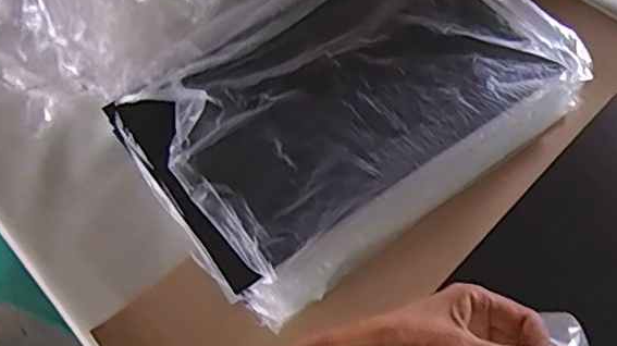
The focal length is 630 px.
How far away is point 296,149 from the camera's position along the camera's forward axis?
578 mm

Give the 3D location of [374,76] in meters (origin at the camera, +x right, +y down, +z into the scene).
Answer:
(0.065, -0.094, 0.607)

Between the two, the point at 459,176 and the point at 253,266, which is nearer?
the point at 253,266

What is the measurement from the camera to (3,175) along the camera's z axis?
0.70 m

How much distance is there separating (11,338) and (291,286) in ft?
4.33

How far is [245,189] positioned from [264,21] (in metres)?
0.20

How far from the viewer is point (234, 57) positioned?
65.1 cm

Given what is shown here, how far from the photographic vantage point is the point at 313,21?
26.22 inches

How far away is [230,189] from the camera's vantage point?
0.57 meters

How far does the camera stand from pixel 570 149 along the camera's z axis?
0.58 meters

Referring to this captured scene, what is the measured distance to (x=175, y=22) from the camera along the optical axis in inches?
27.50

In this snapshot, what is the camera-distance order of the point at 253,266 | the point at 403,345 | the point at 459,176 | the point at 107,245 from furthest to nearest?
the point at 107,245 > the point at 459,176 > the point at 253,266 > the point at 403,345

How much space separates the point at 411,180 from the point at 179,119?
0.23 m

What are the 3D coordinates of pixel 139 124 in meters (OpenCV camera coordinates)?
(-0.164, -0.048, 0.633)

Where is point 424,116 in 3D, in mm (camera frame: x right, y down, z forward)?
(108, -52, 574)

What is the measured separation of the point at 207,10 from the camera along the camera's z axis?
2.277 ft

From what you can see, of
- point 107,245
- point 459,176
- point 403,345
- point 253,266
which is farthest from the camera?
point 107,245

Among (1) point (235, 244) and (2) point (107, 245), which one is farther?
(2) point (107, 245)

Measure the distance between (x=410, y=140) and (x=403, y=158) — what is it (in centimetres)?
2.3

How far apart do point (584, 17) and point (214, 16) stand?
1.359 feet

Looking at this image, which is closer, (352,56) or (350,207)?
(350,207)

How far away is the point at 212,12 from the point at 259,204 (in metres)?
0.26

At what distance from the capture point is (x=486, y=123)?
0.56 m
